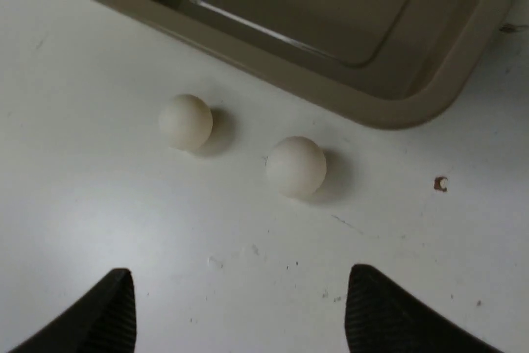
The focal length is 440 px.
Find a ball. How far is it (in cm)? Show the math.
Position in the image: (186, 119)
Edge pixels: (173, 147), (198, 98)
Apparent size = sqrt((198 - 173)^2 + (147 - 98)^2) = 55 px
Real size ≈ 4.0 cm
Depth = focal length * real size / apparent size = 440 * 4.0 / 55 = 32.0 cm
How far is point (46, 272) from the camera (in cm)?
34.8
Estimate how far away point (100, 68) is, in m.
0.389
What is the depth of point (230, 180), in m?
0.329
